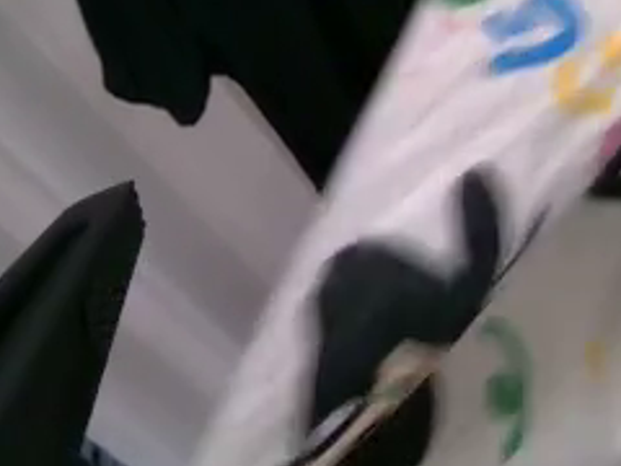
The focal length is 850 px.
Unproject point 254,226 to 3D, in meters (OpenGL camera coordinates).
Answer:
(-0.081, 0.009, -1.300)

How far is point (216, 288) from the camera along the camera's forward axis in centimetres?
129.5

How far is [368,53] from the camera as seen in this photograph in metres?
0.706

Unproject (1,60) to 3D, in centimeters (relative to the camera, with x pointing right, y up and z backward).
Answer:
(-34.9, 19.6, -99.3)

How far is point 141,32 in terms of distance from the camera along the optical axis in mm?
731

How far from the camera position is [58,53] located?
3.365 ft

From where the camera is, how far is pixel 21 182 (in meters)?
1.059

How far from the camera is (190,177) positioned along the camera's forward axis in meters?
1.200

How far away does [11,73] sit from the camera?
1.005 meters

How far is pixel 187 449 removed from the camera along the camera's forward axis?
136.1cm

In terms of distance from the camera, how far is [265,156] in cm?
125.4
